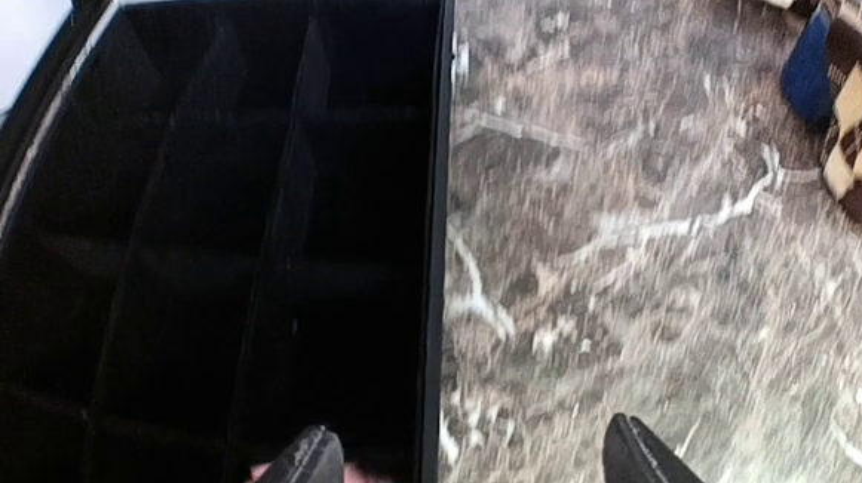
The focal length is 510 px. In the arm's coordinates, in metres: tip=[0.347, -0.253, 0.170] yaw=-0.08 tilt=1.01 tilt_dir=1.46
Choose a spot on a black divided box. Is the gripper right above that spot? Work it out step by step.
Black divided box: at (223, 217)
Going straight down, the gripper lands at: (456, 466)
Gap right in the image ≈ -0.124 m
Gap up in the image ≈ 0.117 m
Image right, in the arm's axes = (cos(yaw), sin(yaw)) = (cos(-0.08), sin(-0.08)) = (0.997, -0.080)
Image up, in the arm's axes = (-sin(yaw), cos(yaw)) = (0.080, 0.997)
Move = gap right × image right + gap up × image up = -0.124 × (0.997, -0.080) + 0.117 × (0.080, 0.997) = (-0.114, 0.127) m
Target = tip + move = (0.347, -0.253) + (-0.114, 0.127) = (0.233, -0.126) m
Distance to move = √((-0.114)² + 0.127²) = 0.171 m
Lined up (within 0.02 m)? 0.171 ≥ 0.02, so no
